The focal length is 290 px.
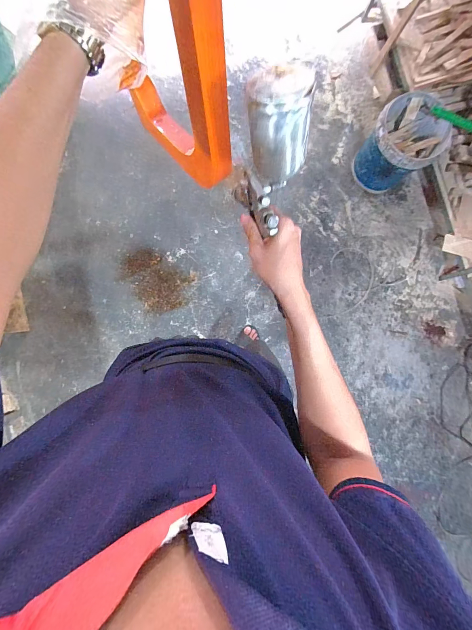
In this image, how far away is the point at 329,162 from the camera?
1435 millimetres

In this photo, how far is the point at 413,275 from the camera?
1436 millimetres

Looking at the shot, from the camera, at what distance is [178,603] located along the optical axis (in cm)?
15.1

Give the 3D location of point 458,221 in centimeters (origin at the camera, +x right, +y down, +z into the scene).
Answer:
(95.2, -40.0, 126.2)

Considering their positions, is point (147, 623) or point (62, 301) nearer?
point (147, 623)

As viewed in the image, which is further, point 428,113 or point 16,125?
point 428,113

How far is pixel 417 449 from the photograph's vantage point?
136.2 cm

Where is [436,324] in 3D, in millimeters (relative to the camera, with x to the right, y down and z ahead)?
(969, 46, 1423)

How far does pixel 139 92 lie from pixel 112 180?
804 mm

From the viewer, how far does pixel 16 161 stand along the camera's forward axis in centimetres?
24.5

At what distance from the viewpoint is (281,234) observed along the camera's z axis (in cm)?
38.3

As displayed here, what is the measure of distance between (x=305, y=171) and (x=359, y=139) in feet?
0.980

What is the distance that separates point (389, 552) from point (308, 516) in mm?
75

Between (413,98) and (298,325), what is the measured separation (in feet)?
4.466

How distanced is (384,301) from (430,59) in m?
1.034

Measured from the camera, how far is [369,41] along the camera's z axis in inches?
54.08

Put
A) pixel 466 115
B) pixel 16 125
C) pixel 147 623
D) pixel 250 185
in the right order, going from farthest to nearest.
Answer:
pixel 466 115 > pixel 250 185 > pixel 16 125 > pixel 147 623

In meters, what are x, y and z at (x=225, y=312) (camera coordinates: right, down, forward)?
(-0.049, -0.010, 1.389)

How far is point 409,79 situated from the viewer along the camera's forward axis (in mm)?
1272

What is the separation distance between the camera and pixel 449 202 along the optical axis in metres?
1.283

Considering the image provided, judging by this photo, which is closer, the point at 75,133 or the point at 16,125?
the point at 16,125

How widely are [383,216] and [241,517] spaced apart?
5.097ft

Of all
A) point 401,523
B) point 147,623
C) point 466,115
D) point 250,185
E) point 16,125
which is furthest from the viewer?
point 466,115
